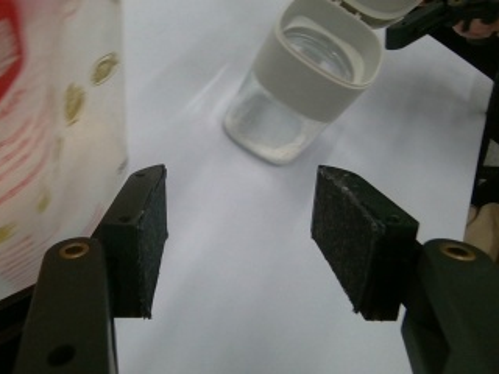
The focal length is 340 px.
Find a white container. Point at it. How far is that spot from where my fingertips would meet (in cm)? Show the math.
Where the fingertips would meet: at (237, 193), depth ≈ 11.2 cm
White container: at (293, 112), depth ≈ 23.1 cm
Ahead = object depth - fingertip depth = 23.1 - 11.2 = 11.9 cm
Right of the fingertips ≈ 4.9 cm
Down from the fingertips ≈ -5.3 cm
Straight-line distance = √(ahead² + right² + down²) = √(11.9² + 4.9² + (-5.3)²) = 13.9 cm
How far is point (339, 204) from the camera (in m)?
0.091
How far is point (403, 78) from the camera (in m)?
0.400
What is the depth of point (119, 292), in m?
0.078
